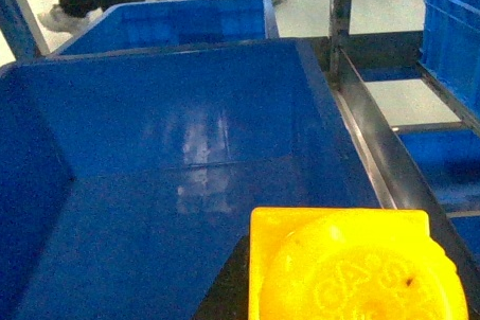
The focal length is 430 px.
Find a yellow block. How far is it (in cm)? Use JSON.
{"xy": [355, 301], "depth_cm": 6.2}
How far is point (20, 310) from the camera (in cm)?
42.0
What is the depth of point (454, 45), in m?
0.79
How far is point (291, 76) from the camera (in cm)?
52.5
